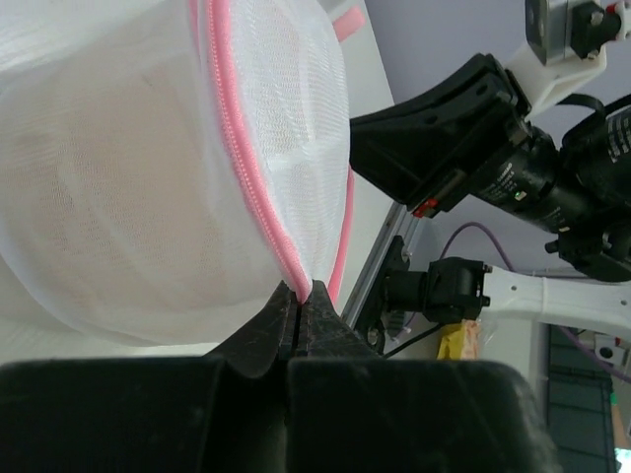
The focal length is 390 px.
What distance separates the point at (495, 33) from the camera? 22.9 inches
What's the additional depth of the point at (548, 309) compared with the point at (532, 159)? 8.4 inches
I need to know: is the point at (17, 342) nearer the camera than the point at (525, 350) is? yes
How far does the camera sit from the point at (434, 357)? 30.1 inches
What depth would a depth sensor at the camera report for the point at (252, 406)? 1.9 inches
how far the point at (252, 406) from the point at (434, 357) 30.8 inches
